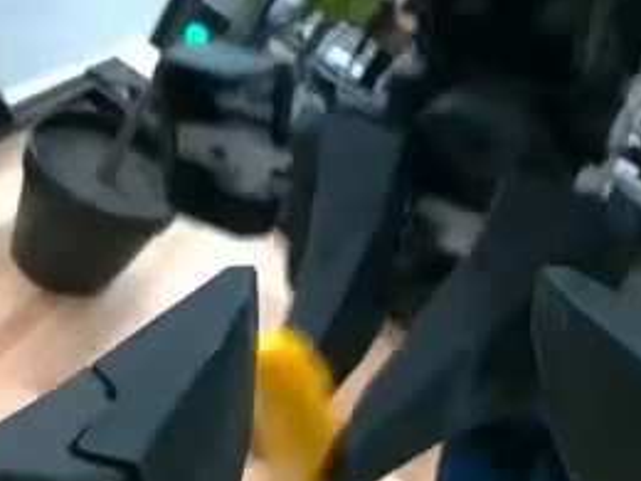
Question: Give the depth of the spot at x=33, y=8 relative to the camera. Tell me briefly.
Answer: The spot at x=33, y=8 sits about 2731 mm away.

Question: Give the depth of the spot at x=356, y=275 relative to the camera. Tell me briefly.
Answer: The spot at x=356, y=275 sits about 171 mm away.

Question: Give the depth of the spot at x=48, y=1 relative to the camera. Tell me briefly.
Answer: The spot at x=48, y=1 sits about 2833 mm away.

